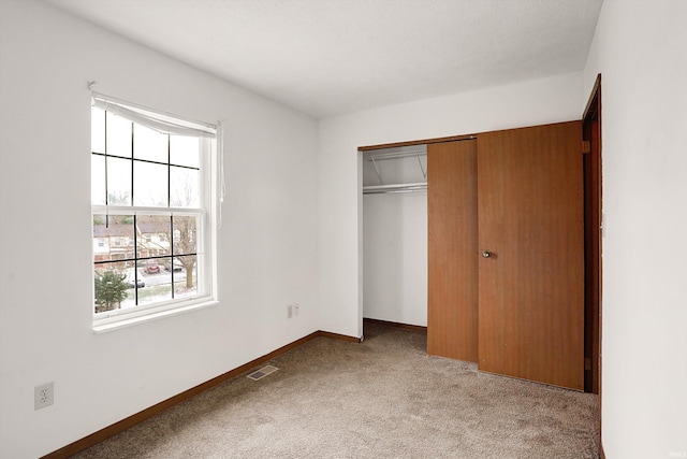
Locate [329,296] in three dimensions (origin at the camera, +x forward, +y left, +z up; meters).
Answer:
(4.34, 0.17, -0.78)

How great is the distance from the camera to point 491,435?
2311 mm

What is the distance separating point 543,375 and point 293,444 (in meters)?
2.11

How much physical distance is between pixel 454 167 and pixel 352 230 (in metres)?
1.29

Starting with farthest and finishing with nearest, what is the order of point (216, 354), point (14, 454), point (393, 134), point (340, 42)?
point (393, 134) → point (216, 354) → point (340, 42) → point (14, 454)

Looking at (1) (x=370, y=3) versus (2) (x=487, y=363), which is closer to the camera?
(1) (x=370, y=3)

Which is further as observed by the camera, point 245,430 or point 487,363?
point 487,363

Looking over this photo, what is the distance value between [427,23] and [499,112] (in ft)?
4.63

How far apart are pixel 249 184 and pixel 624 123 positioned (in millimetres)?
2777

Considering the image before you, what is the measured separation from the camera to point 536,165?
3.06 m

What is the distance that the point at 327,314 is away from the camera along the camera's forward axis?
434 centimetres

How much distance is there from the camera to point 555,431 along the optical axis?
235 centimetres

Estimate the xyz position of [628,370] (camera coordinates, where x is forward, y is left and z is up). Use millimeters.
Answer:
(1482, -1142, -564)

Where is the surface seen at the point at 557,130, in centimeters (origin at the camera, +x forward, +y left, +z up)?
(298, -173, 80)

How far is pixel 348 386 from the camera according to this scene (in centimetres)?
303

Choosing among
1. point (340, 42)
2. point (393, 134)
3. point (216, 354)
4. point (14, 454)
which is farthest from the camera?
point (393, 134)

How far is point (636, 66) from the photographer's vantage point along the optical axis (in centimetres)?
136

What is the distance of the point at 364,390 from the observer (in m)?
2.95

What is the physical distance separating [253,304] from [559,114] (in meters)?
3.18

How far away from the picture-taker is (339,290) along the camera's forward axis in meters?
4.26

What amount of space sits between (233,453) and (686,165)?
2424mm

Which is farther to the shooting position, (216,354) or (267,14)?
(216,354)

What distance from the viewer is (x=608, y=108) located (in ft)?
6.37
